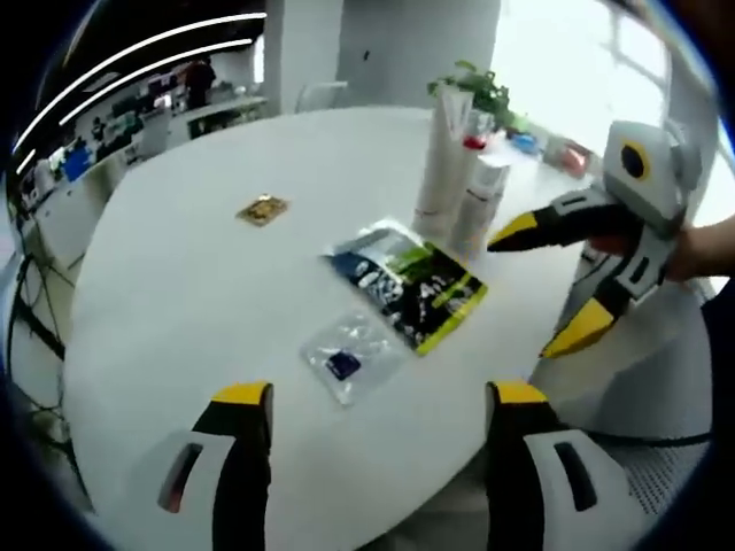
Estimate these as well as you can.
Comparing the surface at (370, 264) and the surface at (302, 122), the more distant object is the surface at (302, 122).
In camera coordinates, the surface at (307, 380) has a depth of 17.4 cm.
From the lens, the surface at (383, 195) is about 37.8 cm away.
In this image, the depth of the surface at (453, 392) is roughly 17.7 cm.
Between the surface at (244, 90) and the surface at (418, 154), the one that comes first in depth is the surface at (418, 154).
